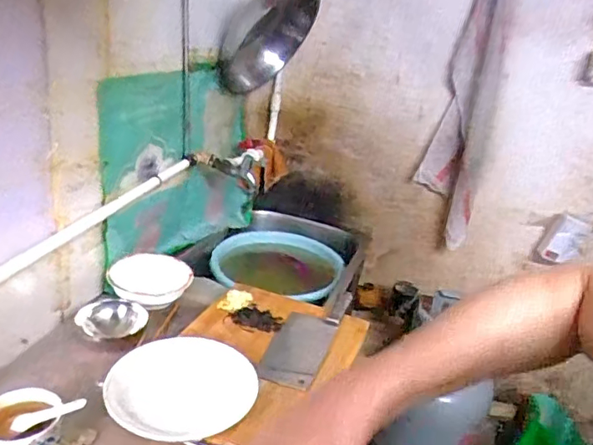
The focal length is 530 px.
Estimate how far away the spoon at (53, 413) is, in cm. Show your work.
Edges: (9, 428), (85, 398)
Actual size across the line of sight: about 9.6 cm
Size in the image = sqrt((85 - 9)^2 + (428 - 398)^2) = 82 px
Distance = focal length * actual size / size in the image = 530 * 9.6 / 82 = 62.0 cm
